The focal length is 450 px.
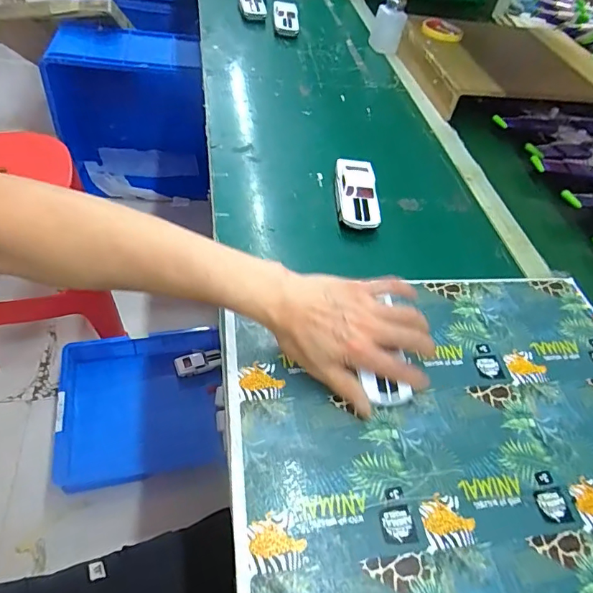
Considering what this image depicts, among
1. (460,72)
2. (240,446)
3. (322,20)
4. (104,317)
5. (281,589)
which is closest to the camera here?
(281,589)

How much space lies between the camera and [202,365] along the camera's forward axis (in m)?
1.241

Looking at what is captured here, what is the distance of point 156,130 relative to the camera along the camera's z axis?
170.9cm

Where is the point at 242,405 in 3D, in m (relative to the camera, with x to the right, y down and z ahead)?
(-0.050, 0.101, 0.417)

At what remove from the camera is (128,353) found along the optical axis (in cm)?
123.3

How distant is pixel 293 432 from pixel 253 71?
70.7 cm

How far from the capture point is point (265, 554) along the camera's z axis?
34.2 cm

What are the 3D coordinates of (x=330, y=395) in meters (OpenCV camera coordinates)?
(0.033, 0.097, 0.438)

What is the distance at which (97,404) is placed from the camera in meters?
1.156

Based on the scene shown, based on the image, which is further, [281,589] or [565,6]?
[565,6]

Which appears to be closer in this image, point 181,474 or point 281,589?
point 281,589

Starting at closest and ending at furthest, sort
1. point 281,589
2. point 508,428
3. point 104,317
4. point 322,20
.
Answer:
point 281,589 < point 508,428 < point 322,20 < point 104,317

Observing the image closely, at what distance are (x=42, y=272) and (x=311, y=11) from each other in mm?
1038

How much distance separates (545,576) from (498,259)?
1.230ft

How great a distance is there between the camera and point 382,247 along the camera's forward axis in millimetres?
596

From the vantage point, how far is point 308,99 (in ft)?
2.678

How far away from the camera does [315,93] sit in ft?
2.724

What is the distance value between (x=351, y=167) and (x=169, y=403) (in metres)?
0.831

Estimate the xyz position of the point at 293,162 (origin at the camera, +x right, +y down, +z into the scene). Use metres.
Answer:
(-0.005, -0.206, 0.689)

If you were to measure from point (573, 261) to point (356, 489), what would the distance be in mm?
521

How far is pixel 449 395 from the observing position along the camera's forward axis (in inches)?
17.89

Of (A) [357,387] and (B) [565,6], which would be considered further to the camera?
(B) [565,6]

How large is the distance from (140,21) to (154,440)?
194.8 centimetres
